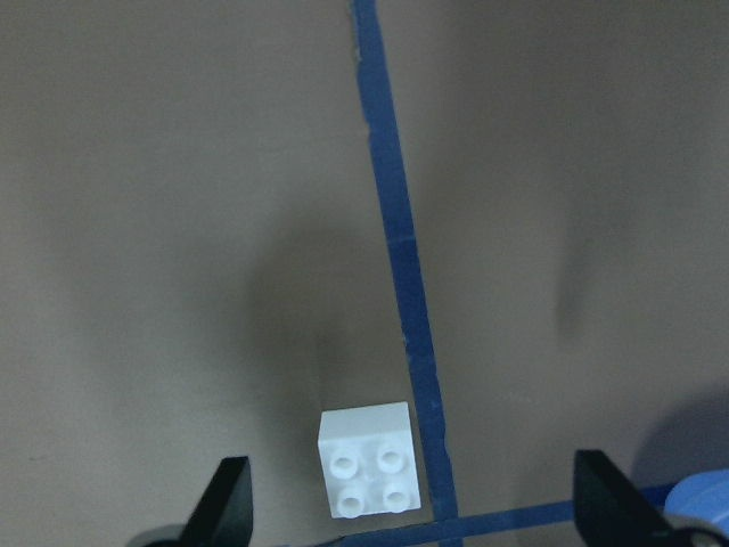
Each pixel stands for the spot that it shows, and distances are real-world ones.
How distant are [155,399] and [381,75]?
139mm

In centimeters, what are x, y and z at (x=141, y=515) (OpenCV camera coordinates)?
(-9.0, 9.5, 20.9)

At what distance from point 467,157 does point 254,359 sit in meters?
0.102

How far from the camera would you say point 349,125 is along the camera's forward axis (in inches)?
6.64

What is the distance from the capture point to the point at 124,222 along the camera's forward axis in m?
0.176

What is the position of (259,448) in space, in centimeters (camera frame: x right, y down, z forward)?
(-4.1, 6.6, 20.2)

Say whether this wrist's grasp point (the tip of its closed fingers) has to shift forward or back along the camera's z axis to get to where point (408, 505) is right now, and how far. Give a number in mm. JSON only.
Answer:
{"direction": "forward", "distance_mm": 21}

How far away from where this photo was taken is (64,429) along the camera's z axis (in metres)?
0.198

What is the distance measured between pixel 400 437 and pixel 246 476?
2.32 inches

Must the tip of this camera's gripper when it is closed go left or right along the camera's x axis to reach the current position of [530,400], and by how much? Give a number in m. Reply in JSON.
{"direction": "right", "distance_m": 0.048}

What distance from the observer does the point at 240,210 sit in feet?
0.577

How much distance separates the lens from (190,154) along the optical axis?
170 millimetres

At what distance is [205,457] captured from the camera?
20.2cm

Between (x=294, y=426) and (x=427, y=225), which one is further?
(x=294, y=426)

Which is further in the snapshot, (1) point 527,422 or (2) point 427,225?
(1) point 527,422

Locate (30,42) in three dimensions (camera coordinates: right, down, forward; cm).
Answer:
(-10.3, -7.1, 16.1)

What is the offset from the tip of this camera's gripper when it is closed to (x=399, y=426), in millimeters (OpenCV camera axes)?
(-1, -5, 23)

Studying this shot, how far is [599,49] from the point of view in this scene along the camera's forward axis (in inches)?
6.42

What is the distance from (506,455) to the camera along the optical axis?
0.667 ft

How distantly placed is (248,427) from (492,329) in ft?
0.320

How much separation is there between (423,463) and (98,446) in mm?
124

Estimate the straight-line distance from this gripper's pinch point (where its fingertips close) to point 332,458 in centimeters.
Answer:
3.1

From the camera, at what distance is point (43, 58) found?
162mm

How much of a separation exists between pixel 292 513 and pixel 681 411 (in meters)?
0.155

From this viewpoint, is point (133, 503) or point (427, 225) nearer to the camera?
point (427, 225)
